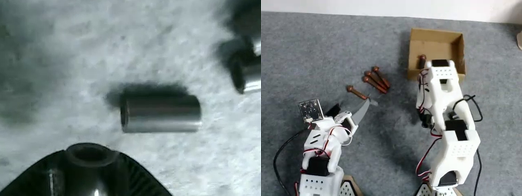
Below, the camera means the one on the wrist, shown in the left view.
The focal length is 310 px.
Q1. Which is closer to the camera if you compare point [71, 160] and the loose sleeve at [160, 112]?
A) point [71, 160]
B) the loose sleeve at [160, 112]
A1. A)

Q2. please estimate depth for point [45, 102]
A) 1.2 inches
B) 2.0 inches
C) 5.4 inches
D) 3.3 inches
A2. C)

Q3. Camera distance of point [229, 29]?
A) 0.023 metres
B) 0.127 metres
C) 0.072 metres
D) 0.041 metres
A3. B)

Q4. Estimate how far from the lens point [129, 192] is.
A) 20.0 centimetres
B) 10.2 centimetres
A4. B)

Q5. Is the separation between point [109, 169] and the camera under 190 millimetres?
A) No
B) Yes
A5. B)

